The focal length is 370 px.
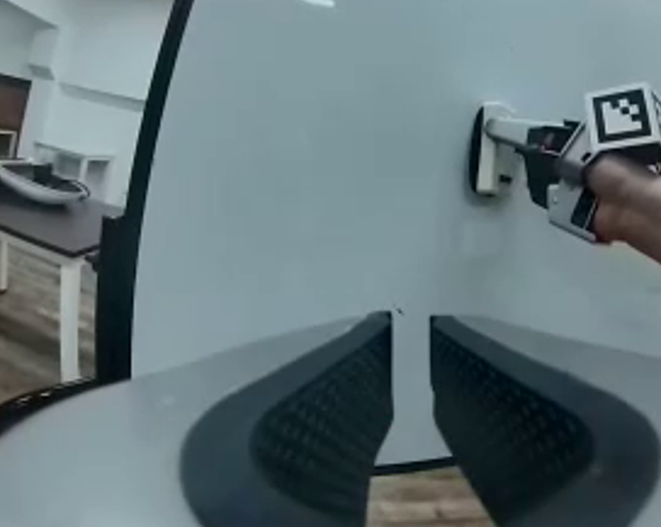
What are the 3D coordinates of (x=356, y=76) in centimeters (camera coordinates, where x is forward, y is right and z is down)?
(37.8, 2.4, -21.0)

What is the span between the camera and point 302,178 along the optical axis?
40.5cm

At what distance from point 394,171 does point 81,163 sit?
4381 millimetres

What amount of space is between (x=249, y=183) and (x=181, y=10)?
20.8 centimetres

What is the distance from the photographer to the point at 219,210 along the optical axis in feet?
1.323

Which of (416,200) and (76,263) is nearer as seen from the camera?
(416,200)

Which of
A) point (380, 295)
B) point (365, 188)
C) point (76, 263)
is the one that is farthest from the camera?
point (76, 263)

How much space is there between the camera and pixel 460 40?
0.380 metres

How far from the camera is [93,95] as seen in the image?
393.3 cm

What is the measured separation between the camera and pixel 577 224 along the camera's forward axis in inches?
12.34

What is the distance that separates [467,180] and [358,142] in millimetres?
152

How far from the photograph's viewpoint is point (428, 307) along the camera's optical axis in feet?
1.560

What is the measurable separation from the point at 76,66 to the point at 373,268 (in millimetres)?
5220

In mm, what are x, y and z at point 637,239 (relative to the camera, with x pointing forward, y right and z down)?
(275, 281, -3)

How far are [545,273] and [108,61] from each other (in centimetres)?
516.2

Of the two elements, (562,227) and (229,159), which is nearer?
(562,227)

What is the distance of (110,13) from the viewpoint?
3.650 meters

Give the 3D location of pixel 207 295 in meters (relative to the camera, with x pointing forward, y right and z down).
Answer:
(0.429, -0.137, 0.039)

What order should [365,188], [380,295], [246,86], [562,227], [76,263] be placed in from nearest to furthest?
[562,227], [246,86], [365,188], [380,295], [76,263]

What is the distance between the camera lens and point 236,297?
43.4 centimetres

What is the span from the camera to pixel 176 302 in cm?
42.6

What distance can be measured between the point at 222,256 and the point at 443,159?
28.3 centimetres

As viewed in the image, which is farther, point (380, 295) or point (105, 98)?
point (105, 98)
